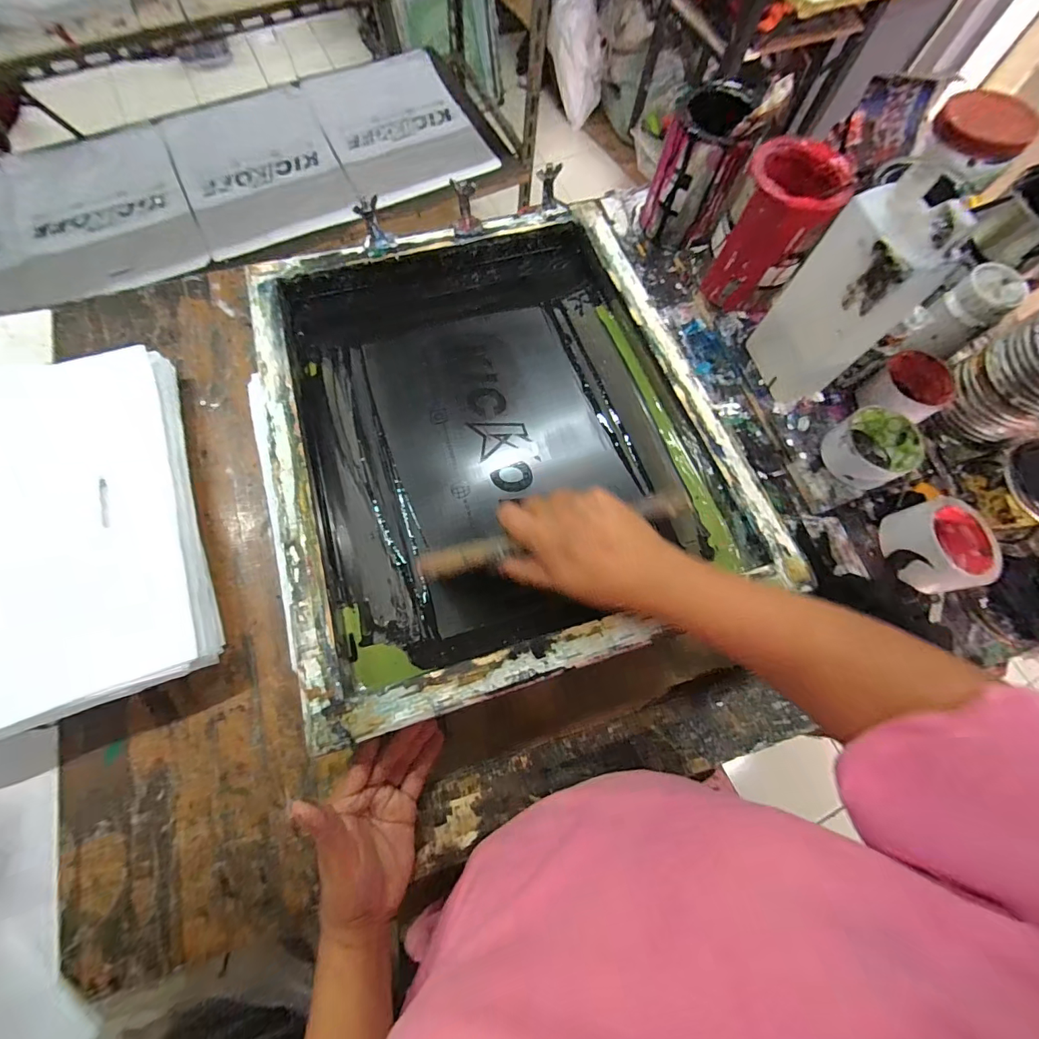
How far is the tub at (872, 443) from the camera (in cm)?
51.1
